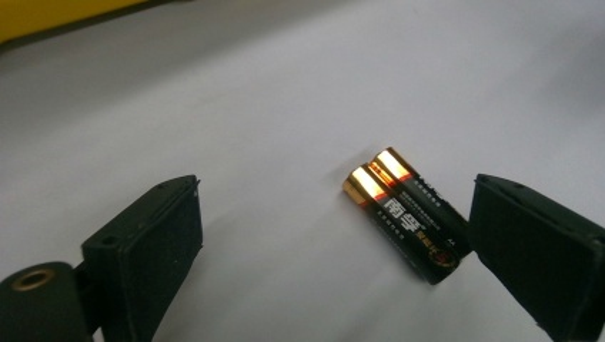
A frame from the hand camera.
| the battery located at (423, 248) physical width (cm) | 1.3 |
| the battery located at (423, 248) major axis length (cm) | 4.9 |
